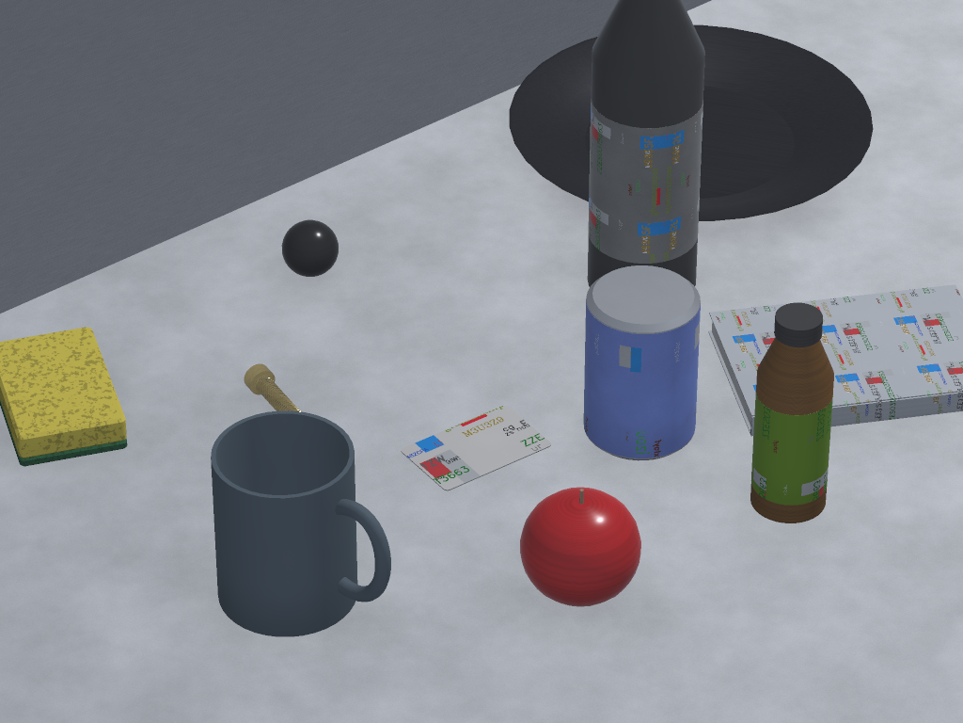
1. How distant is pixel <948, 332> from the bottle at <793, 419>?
About 0.23m
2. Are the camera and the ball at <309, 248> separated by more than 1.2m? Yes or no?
Yes
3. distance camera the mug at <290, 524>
About 2.34m
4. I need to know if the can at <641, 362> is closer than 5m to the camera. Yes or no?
Yes
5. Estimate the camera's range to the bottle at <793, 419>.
About 2.43m
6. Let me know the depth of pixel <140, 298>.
About 2.68m
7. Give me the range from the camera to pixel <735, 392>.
About 2.59m
